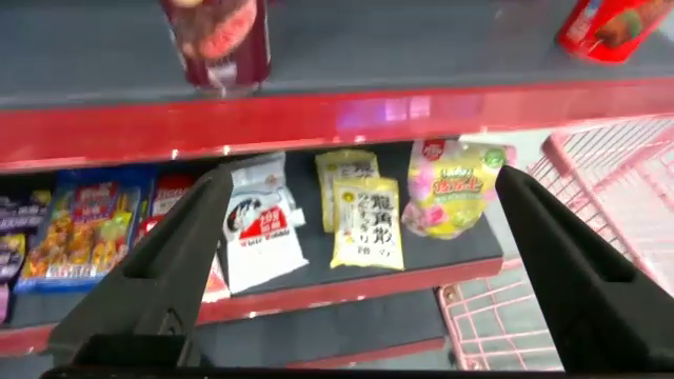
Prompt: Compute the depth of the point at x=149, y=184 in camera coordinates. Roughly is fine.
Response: 0.68 m

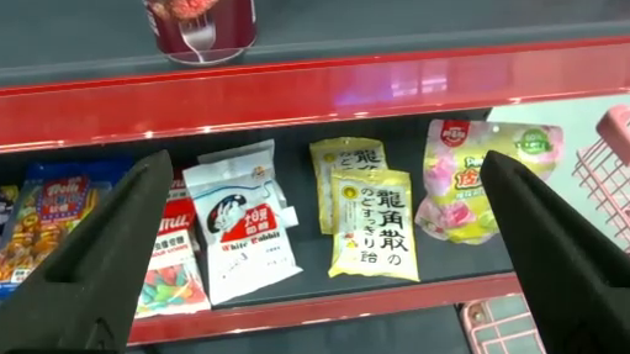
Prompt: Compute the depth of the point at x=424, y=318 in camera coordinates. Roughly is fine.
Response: 0.97 m

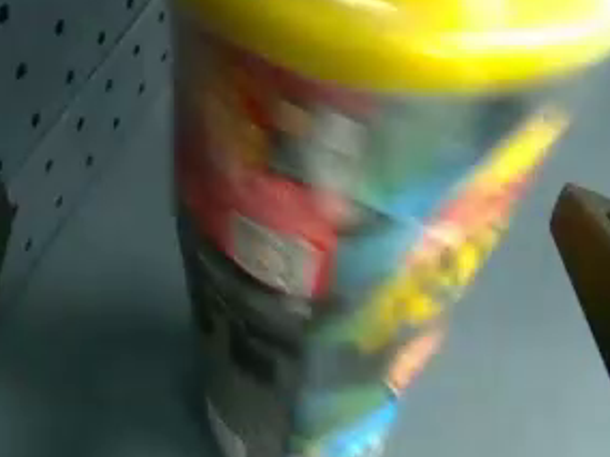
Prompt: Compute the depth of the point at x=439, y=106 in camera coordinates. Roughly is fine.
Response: 0.10 m

